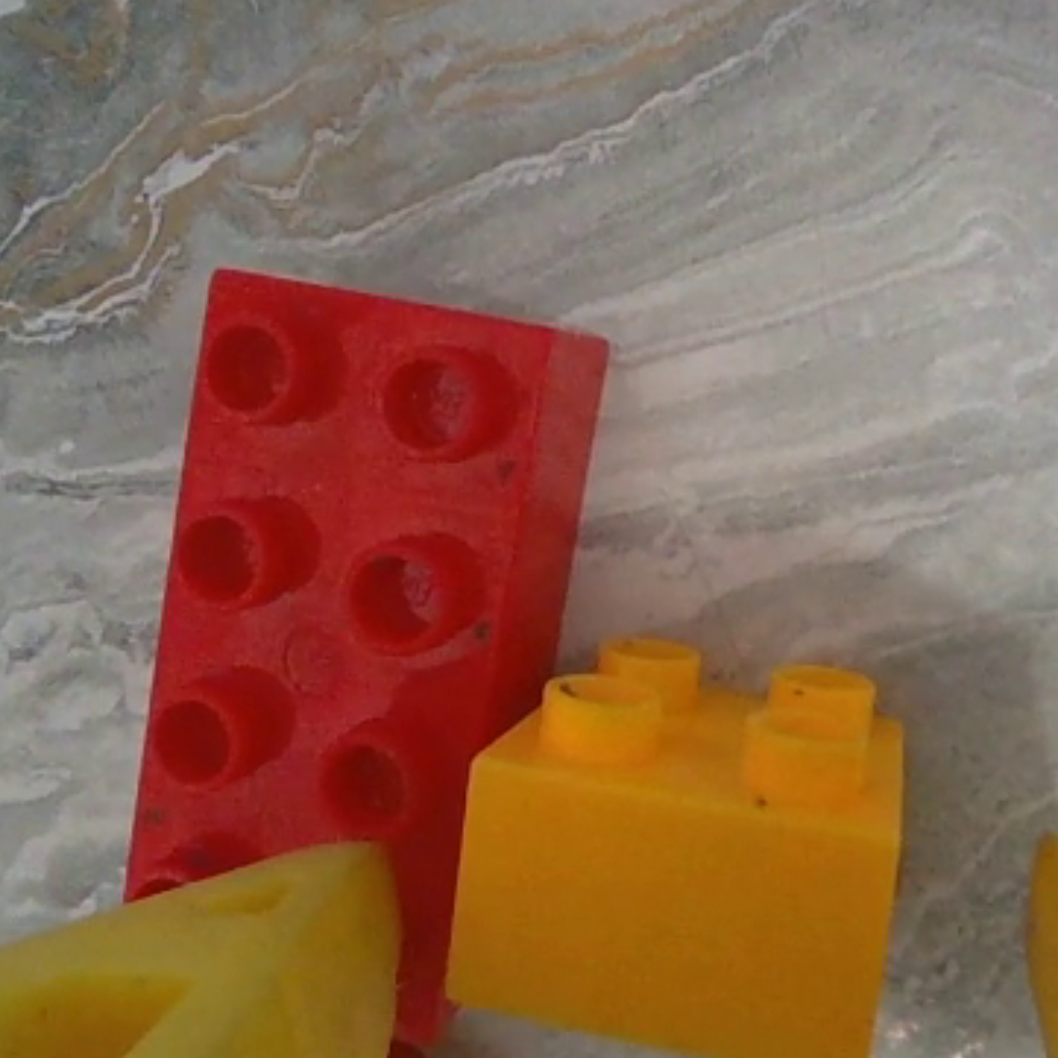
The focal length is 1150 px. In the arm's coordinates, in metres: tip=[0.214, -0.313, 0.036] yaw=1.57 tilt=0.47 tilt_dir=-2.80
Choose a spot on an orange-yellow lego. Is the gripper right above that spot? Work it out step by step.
Orange-yellow lego: at (678, 892)
Going straight down, the gripper lands at: (707, 903)
Error right in the image ≈ 0.000 m
Error up in the image ≈ 0.005 m
Image right, in the arm's axes = (cos(yaw), sin(yaw)) = (cos(1.57), sin(1.57)) = (0.001, 1.000)
Image up, in the arm's axes = (-sin(yaw), cos(yaw)) = (-1.000, 0.001)
Move = error right · image right + error up · image up = 0.000 · (0.001, 1.000) + 0.005 · (-1.000, 0.001) = (-0.005, 0.000) m
New position = tip + move = (0.214, -0.313) + (-0.005, 0.000) = (0.209, -0.313) m
Length of the move = √((-0.005)² + 0.000²) = 0.005 m
Lined up (within 0.02 m)? 0.005 < 0.02, so yes
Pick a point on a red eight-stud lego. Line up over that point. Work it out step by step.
Red eight-stud lego: at (341, 590)
Going straight down, the gripper lands at: (707, 903)
Error right in the image ≈ -0.030 m
Error up in the image ≈ 0.025 m
Image right, in the arm's axes = (cos(yaw), sin(yaw)) = (cos(1.57), sin(1.57)) = (0.001, 1.000)
Image up, in the arm's axes = (-sin(yaw), cos(yaw)) = (-1.000, 0.001)
Move = error right · image right + error up · image up = -0.030 · (0.001, 1.000) + 0.025 · (-1.000, 0.001) = (-0.025, -0.030) m
New position = tip + move = (0.214, -0.313) + (-0.025, -0.030) = (0.189, -0.343) m
Length of the move = √((-0.025)² + (-0.030)²) = 0.039 m
Lined up before the move (within 0.02 m)? 0.039 ≥ 0.02, so no
